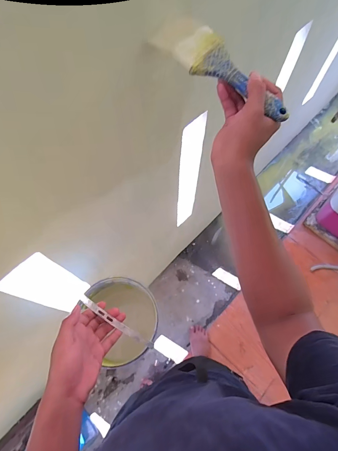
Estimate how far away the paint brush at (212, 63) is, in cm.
37.4
